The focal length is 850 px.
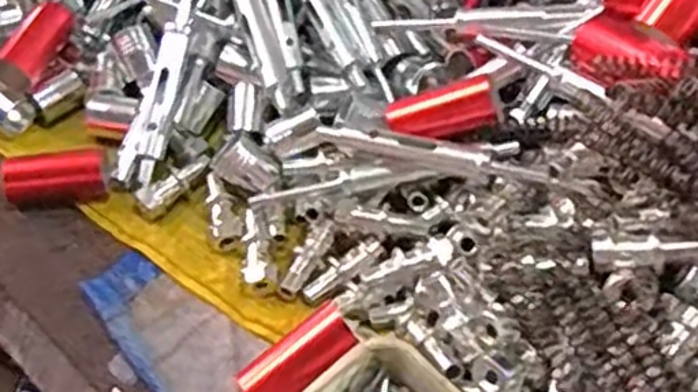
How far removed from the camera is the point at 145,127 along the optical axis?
52.5cm

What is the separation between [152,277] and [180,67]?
13.5cm

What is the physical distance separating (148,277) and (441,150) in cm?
18.4

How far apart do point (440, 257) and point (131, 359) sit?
0.17 m

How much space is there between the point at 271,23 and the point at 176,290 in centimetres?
18.0

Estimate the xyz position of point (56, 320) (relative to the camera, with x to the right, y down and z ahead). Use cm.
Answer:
(-16.4, 7.0, 47.4)

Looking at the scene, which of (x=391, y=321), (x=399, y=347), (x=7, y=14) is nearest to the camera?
(x=399, y=347)

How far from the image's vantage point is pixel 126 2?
57.5cm

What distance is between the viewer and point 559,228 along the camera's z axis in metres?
0.43

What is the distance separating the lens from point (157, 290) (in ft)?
1.59

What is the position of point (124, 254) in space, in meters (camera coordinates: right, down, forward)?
(-0.134, 0.035, 0.505)

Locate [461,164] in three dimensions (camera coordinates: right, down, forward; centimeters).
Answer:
(6.1, -1.7, 47.4)

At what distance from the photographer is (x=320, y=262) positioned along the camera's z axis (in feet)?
1.60

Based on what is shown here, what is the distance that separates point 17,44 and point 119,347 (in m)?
0.22

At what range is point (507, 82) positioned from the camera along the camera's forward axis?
513 mm

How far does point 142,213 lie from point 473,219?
201mm

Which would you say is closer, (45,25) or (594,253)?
(594,253)

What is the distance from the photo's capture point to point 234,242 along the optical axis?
0.50 m

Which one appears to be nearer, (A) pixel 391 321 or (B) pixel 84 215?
(A) pixel 391 321

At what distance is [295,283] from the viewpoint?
48.0cm

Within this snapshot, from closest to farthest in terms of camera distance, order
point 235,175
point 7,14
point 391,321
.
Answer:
point 391,321 → point 235,175 → point 7,14

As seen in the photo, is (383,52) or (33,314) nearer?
(33,314)

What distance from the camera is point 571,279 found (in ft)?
1.41
